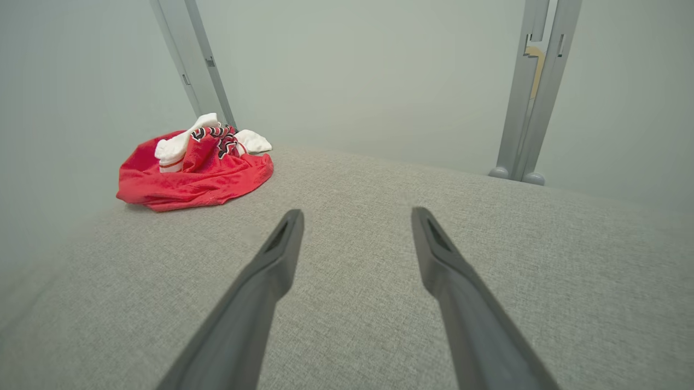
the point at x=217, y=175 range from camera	378 millimetres
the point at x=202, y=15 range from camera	903 millimetres
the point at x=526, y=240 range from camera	231 millimetres
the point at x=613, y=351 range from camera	149 millimetres
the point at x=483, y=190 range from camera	310 millimetres
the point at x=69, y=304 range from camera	244 millimetres
